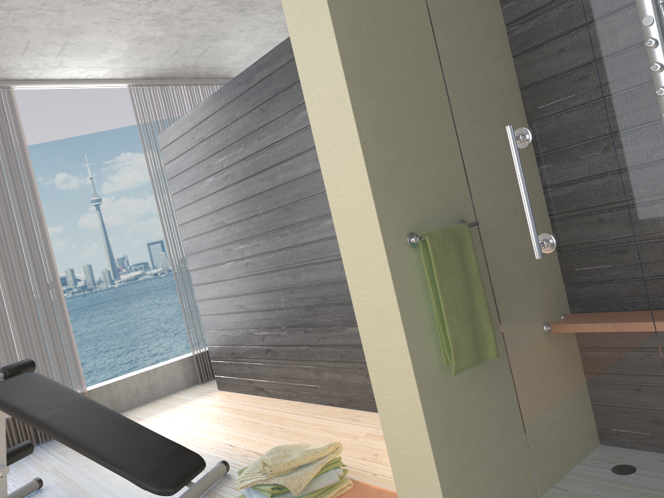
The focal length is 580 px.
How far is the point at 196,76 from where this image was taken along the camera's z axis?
539 centimetres

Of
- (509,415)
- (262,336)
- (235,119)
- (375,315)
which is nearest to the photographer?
(375,315)

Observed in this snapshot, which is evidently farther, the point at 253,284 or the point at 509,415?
the point at 253,284

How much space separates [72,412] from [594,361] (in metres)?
2.48

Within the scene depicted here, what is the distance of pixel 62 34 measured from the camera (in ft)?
12.7

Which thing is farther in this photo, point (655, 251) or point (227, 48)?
point (227, 48)

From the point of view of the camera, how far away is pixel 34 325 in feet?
14.4

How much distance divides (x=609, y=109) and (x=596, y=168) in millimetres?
119

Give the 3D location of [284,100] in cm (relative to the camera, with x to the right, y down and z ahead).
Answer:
(-27, -85, 330)

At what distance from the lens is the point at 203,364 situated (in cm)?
520

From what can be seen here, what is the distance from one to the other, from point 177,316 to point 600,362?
3335 centimetres

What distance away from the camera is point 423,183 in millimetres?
1780

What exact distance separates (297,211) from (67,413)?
1.61m

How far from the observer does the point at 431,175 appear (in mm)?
1809

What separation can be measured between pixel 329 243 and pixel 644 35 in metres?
2.30

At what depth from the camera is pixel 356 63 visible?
1668mm

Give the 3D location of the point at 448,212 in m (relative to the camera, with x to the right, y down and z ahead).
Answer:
(0.37, -0.12, 1.84)

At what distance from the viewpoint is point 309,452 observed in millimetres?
2306

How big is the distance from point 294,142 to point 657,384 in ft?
8.17

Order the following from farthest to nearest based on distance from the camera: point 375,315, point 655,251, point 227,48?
point 227,48 > point 375,315 > point 655,251

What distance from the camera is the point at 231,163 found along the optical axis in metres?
3.89

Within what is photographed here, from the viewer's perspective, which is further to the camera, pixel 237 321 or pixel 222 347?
pixel 222 347

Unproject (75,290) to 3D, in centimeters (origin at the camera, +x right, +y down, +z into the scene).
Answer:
(-1437, 231, 3221)
